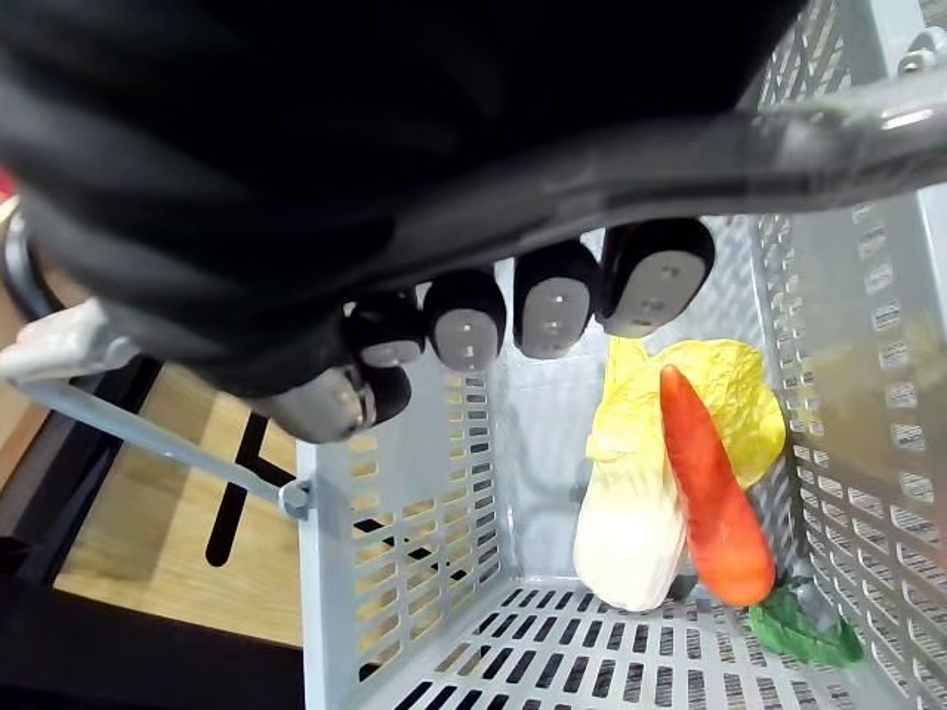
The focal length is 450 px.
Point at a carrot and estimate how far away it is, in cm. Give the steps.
Position in the image: (725, 565)
Endpoints: (660, 376), (751, 604)
Size in pixels = sqrt((751 - 660)^2 + (604 - 376)^2) = 245 px
True size ≈ 12.6 cm
Depth = focal length * true size / size in pixels = 450 * 12.6 / 245 = 23.1 cm
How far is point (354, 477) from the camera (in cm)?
22.5
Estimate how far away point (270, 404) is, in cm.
8.2
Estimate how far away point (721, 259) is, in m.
0.300
